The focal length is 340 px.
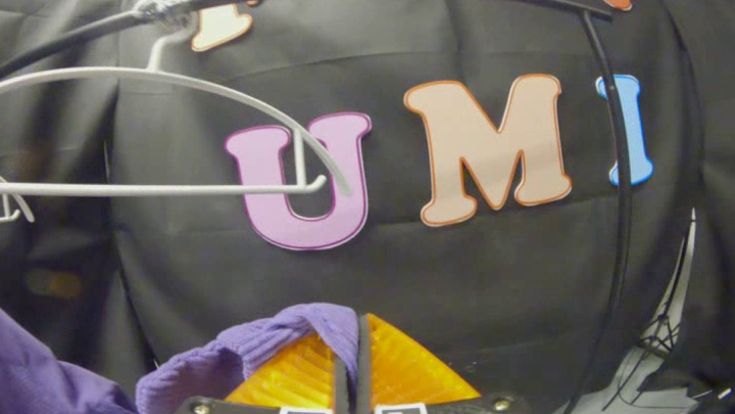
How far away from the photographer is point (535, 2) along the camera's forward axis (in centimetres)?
25.9

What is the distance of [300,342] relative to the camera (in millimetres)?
116

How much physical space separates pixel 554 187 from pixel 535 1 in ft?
1.488

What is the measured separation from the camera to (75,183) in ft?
1.540

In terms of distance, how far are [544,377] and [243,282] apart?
0.809m

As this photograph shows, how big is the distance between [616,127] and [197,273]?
2.553ft

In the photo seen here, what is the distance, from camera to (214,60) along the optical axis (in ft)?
1.980

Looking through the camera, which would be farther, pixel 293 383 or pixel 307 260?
pixel 307 260

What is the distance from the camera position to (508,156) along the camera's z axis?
0.594 meters

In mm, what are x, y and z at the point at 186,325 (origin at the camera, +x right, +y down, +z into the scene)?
(-407, 319, 619)

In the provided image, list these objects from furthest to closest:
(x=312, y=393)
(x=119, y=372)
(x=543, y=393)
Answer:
(x=543, y=393) > (x=119, y=372) > (x=312, y=393)

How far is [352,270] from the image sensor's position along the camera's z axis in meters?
0.641

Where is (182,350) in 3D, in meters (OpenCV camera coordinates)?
(-0.436, 0.404, 0.623)

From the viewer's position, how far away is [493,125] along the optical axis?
23.01 inches

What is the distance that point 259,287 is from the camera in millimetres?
645

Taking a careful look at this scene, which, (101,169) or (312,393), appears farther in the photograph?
(101,169)

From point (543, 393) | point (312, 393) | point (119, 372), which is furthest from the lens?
point (543, 393)

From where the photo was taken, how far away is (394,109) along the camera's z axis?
0.592 m

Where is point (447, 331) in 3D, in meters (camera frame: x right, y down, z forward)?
(0.175, 0.308, 0.646)

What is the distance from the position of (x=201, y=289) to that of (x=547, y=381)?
91.1 centimetres

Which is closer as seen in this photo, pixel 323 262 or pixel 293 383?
pixel 293 383

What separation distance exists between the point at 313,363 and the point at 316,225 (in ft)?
1.766

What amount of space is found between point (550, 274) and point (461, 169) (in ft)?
1.116
